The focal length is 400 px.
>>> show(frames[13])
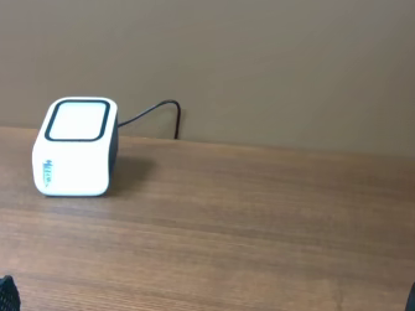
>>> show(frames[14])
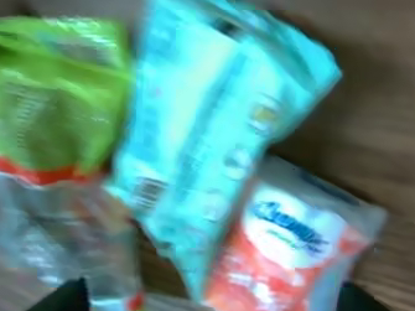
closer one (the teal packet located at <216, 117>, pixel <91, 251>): the teal packet located at <216, 117>
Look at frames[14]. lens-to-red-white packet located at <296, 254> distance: 145 millimetres
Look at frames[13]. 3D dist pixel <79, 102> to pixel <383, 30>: 417 millimetres
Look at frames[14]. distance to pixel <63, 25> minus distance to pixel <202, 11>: 26 millimetres
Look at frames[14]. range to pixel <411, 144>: 150 millimetres
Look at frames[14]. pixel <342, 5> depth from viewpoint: 146 millimetres
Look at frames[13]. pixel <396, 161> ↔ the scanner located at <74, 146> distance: 457 millimetres
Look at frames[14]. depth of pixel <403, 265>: 165 millimetres
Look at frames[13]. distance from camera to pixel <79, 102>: 534 millimetres
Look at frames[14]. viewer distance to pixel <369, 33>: 145 millimetres
